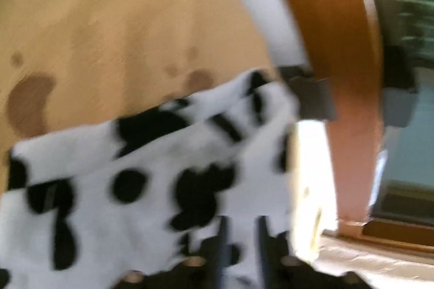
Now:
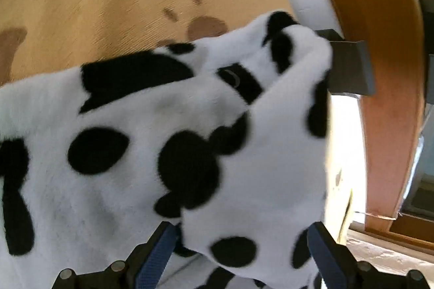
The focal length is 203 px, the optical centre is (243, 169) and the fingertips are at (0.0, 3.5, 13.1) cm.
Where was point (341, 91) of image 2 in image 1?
[308, 118]
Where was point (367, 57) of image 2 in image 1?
[329, 92]
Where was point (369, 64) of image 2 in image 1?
[331, 97]
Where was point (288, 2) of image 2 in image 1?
[264, 43]
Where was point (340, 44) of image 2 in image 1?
[306, 83]
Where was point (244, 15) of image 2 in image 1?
[230, 62]
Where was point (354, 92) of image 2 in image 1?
[319, 118]
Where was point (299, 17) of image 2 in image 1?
[272, 56]
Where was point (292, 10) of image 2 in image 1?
[267, 53]
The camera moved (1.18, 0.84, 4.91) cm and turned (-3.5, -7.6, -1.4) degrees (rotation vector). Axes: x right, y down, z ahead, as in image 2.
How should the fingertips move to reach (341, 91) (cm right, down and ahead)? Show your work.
Same point in image 1: (308, 118)
Lens distortion: too large to triangulate
Estimated depth ≈ 25.8 cm
Right of the camera ≈ 14.5 cm
Down from the camera ≈ -11.4 cm
From the fingertips = (right, down, depth) - fingertips = (14.5, -11.4, 25.8) - (0.0, 3.5, 13.1) = (14.5, -14.9, 12.7) cm
Is that point where the fingertips would close? no
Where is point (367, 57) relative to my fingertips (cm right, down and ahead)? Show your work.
Same point in image 1: (329, 92)
Lens distortion: too large to triangulate
Estimated depth ≈ 18.4 cm
Right of the camera ≈ 15.2 cm
Down from the camera ≈ -13.5 cm
From the fingertips = (right, down, depth) - fingertips = (15.2, -13.5, 18.4) - (0.0, 3.5, 13.1) = (15.2, -17.0, 5.3) cm
Is that point where the fingertips would close? no
